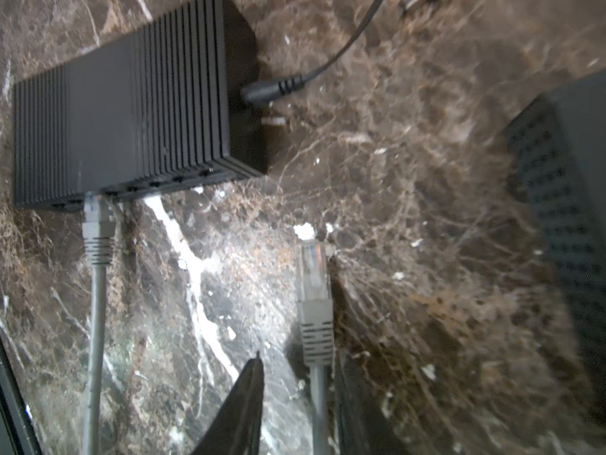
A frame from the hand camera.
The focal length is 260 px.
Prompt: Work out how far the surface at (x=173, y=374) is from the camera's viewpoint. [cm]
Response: Approximately 13.0 centimeters.

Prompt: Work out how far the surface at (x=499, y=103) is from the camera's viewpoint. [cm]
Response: Approximately 9.2 centimeters.

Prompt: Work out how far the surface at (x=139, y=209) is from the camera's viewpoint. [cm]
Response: Approximately 14.3 centimeters.

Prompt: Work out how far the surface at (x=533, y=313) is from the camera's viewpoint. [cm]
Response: Approximately 8.6 centimeters.

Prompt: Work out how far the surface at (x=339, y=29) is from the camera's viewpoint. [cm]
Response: Approximately 11.1 centimeters.

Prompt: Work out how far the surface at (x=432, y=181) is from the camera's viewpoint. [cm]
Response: Approximately 9.7 centimeters.

